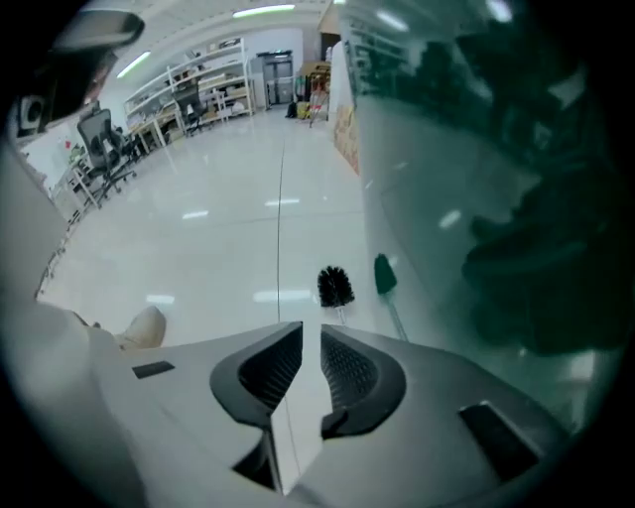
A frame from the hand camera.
camera range to pixel [343, 108]: 28.9in
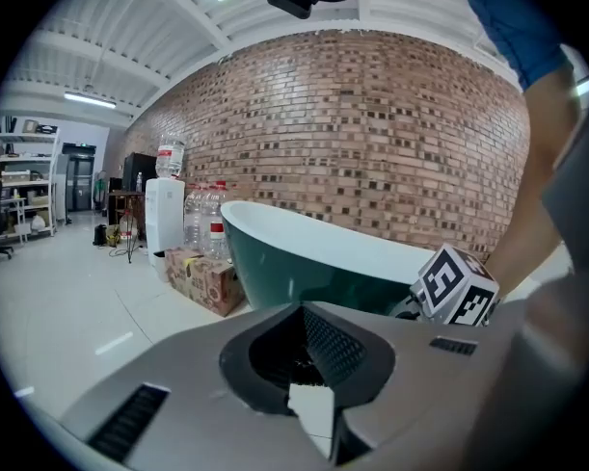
camera range to pixel [215, 169]: 44.5in
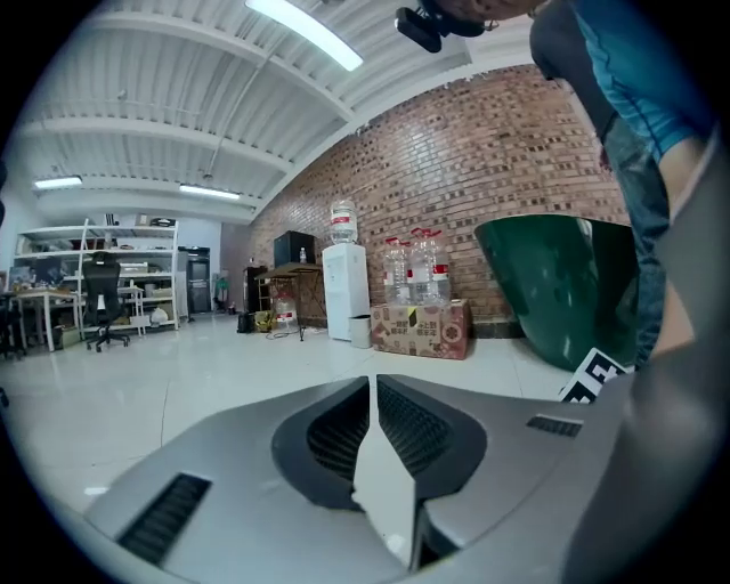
camera range to pixel [429, 219]: 52.5in
